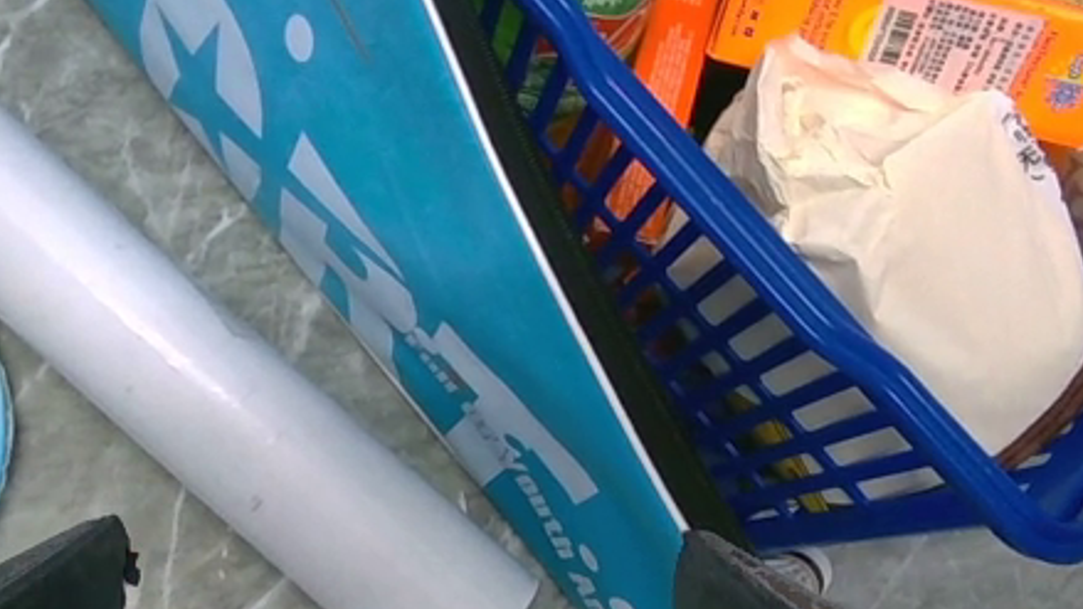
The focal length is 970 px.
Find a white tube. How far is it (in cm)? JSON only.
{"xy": [326, 504], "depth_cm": 35.8}
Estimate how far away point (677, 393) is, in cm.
35.3
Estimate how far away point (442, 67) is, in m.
0.286
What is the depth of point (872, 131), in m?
0.291
